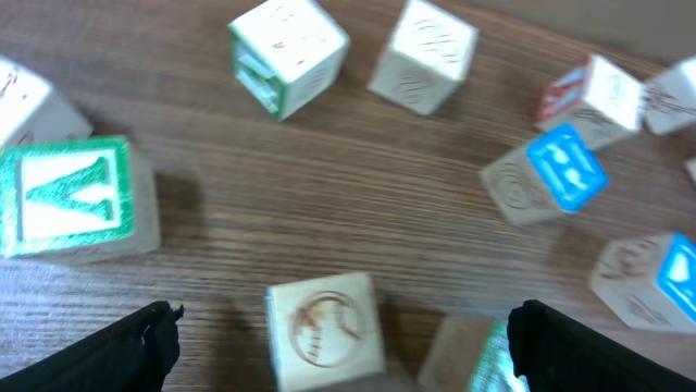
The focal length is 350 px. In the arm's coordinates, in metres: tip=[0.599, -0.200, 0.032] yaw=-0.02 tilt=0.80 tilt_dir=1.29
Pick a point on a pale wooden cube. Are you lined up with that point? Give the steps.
Pale wooden cube: at (421, 71)
Where the gripper would land if it went straight down: (338, 320)
Error right in the image ≈ 0.032 m
Error up in the image ≈ 0.095 m
Image right, in the arm's axes = (cos(yaw), sin(yaw)) = (cos(-0.02), sin(-0.02)) = (1.000, -0.020)
Image up, in the arm's axes = (-sin(yaw), cos(yaw)) = (0.020, 1.000)
Move = error right × image right + error up × image up = 0.032 × (1.000, -0.020) + 0.095 × (0.020, 1.000) = (0.034, 0.094) m
Goal = tip + move = (0.599, -0.200) + (0.034, 0.094) = (0.633, -0.106) m
Length of the move = √(0.034² + 0.094²) = 0.100 m
Lined up (within 0.02 m)? 0.100 ≥ 0.02, so no
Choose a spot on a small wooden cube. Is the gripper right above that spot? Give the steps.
Small wooden cube: at (593, 98)
Where the gripper would land if it went straight down: (338, 320)
Error right in the image ≈ 0.116 m
Error up in the image ≈ 0.095 m
Image right, in the arm's axes = (cos(yaw), sin(yaw)) = (cos(-0.02), sin(-0.02)) = (1.000, -0.020)
Image up, in the arm's axes = (-sin(yaw), cos(yaw)) = (0.020, 1.000)
Move = error right × image right + error up × image up = 0.116 × (1.000, -0.020) + 0.095 × (0.020, 1.000) = (0.118, 0.093) m
Goal = tip + move = (0.599, -0.200) + (0.118, 0.093) = (0.717, -0.107) m
Length of the move = √(0.118² + 0.093²) = 0.150 m
Lined up (within 0.02 m)? 0.150 ≥ 0.02, so no
